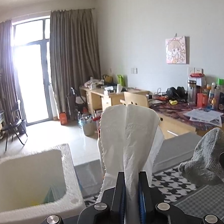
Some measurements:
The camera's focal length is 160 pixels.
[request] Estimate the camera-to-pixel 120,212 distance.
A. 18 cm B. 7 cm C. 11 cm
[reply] B. 7 cm
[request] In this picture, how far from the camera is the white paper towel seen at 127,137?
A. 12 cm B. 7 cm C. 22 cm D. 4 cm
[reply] A. 12 cm
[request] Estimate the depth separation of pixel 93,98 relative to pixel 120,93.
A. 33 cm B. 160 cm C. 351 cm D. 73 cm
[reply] D. 73 cm
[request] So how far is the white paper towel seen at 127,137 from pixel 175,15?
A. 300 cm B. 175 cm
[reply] B. 175 cm
